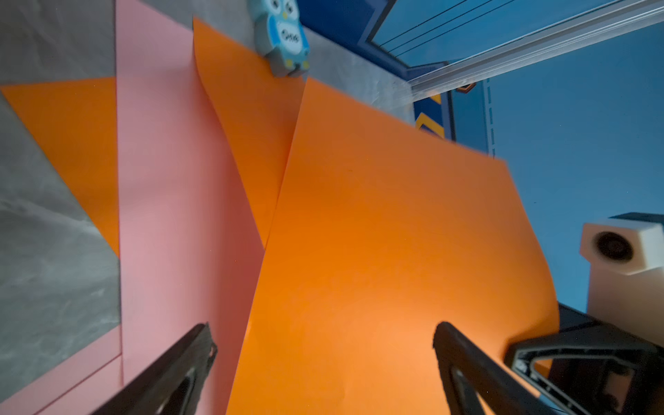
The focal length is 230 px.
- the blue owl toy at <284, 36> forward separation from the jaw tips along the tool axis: 19.5 cm
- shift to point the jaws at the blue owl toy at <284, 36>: 3.7 cm to the left / 12.1 cm up
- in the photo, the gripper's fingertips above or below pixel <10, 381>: above
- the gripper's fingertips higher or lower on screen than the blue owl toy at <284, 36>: lower
